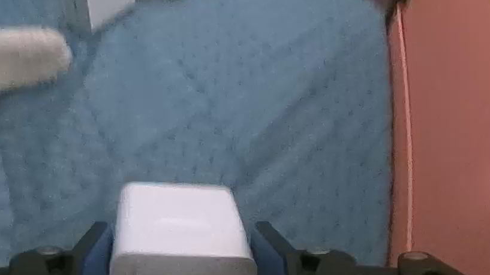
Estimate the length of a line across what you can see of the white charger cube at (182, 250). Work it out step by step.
True size ≈ 3.9 cm
Endpoints: (112, 248), (251, 253)
Apparent size = √((251 − 112)² + (253 − 248)²) = 139 px
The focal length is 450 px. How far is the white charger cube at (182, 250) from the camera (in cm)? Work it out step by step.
Depth = focal length × true size ÷ apparent size = 450 × 3.9 ÷ 139 = 12.6 cm
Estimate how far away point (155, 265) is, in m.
0.12
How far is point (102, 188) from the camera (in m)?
0.23
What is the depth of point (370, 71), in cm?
28.4
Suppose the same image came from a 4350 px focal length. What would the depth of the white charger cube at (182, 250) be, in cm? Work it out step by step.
Depth = focal length × true size ÷ apparent size = 4350 × 3.9 ÷ 139 = 122.1 cm
